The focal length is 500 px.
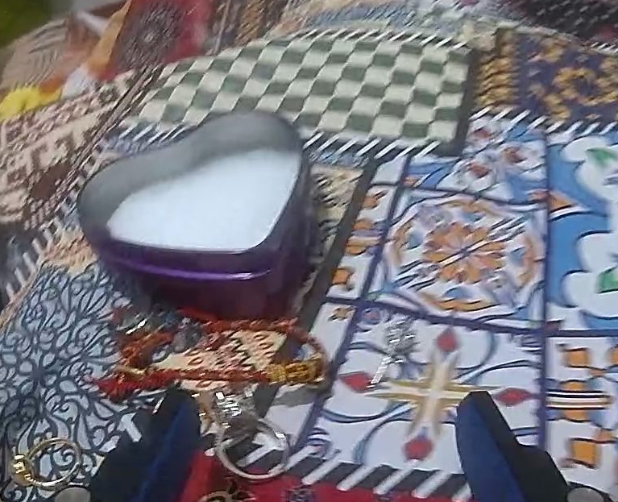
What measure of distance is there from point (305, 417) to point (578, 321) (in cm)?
10.1

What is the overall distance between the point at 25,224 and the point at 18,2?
5.345ft

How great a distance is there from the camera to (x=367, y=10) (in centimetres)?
44.0

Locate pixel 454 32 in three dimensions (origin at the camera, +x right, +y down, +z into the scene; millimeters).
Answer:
(96, -147, 301)

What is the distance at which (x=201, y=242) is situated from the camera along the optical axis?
0.184 metres

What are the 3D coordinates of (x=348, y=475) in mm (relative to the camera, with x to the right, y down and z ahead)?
(10, 59, 122)

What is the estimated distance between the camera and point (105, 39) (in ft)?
2.185

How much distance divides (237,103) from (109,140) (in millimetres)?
84

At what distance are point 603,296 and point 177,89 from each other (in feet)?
0.883

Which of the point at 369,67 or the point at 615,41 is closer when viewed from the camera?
the point at 369,67

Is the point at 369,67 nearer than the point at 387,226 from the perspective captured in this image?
No

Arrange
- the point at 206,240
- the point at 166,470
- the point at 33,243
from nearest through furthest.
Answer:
the point at 166,470 < the point at 206,240 < the point at 33,243

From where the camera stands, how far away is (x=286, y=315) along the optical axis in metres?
0.181

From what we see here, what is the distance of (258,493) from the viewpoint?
12.1 centimetres

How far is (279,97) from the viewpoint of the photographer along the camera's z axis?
11.35 inches

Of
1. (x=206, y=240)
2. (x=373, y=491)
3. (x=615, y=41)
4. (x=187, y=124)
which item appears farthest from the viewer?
(x=615, y=41)

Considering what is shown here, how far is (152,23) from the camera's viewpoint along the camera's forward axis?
590 millimetres

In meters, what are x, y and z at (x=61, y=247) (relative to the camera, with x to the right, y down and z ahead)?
(-0.129, -0.003, 0.237)

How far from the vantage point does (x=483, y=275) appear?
0.588 ft

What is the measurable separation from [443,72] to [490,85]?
30 millimetres

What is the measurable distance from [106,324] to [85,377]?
1.08 inches

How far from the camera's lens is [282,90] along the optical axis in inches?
11.50

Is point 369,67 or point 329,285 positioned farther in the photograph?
point 369,67
